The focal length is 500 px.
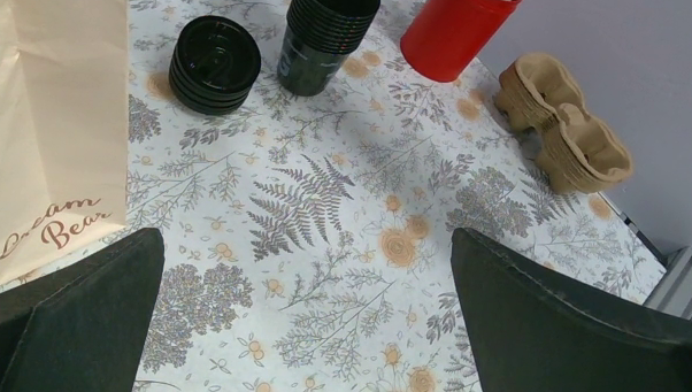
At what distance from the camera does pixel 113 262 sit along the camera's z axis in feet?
0.363

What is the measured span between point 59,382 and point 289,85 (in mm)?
541

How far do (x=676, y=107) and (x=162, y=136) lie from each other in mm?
695

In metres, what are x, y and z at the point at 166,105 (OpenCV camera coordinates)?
(-0.196, -0.099, 0.522)

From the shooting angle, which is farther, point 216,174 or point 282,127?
point 282,127

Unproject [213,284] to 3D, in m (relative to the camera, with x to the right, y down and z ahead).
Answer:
(-0.122, 0.080, 0.449)

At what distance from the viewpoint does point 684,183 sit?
2.475 ft

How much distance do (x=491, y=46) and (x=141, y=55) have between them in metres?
0.581

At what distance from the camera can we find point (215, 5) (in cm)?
62.8

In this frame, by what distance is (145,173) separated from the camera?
47.4cm

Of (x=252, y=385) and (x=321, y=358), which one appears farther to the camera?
(x=321, y=358)

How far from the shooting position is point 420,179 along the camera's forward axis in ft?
2.046

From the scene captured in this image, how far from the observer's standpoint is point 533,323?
9.8cm

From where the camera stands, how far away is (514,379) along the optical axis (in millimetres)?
108

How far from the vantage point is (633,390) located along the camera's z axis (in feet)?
0.228

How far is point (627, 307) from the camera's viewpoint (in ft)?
0.296

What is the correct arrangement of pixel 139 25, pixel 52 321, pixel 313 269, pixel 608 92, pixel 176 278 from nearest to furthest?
1. pixel 52 321
2. pixel 176 278
3. pixel 313 269
4. pixel 139 25
5. pixel 608 92

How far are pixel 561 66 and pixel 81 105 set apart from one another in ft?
2.230

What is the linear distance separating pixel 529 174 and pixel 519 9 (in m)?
0.282

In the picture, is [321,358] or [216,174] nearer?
[321,358]

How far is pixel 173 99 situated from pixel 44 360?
487mm

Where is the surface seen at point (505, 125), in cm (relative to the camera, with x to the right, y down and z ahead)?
(23.8, -10.6, 75.2)

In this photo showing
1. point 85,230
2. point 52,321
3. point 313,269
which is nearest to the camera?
point 52,321
